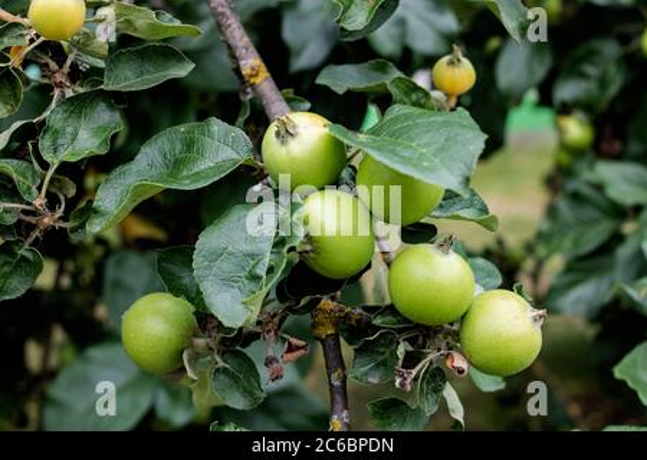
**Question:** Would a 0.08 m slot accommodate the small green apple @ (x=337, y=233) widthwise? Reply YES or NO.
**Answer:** YES

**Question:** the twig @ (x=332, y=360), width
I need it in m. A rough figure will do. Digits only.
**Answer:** 0.01

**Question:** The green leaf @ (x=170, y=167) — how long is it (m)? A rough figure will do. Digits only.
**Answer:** 0.10

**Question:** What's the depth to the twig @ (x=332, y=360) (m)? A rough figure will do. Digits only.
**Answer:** 0.81

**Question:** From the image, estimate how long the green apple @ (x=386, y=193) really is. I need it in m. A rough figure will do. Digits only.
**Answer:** 0.04

